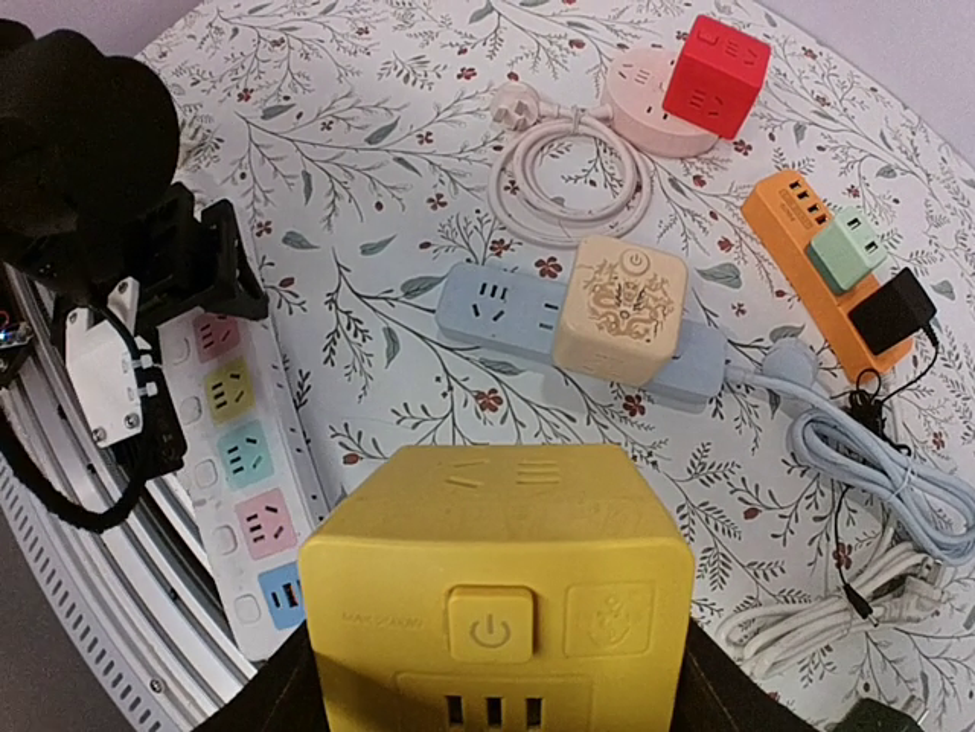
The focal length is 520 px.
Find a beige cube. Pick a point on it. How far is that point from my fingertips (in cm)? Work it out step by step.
Where the fingertips would meet: pixel (495, 631), depth ≈ 9.3 cm
Beige cube: pixel (617, 331), depth ≈ 23.1 cm
Ahead = object depth - fingertip depth = 23.1 - 9.3 = 13.8 cm
Right of the fingertips ≈ 5.7 cm
Down from the fingertips ≈ -6.7 cm
Straight-line distance = √(ahead² + right² + down²) = √(13.8² + 5.7² + (-6.7)²) = 16.4 cm
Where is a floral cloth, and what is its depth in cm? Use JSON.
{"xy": [337, 121], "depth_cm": 38.2}
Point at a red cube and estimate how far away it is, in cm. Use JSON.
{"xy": [722, 64], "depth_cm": 27.7}
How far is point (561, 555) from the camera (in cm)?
6.7
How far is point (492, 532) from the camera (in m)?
0.072
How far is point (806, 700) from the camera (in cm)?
24.6
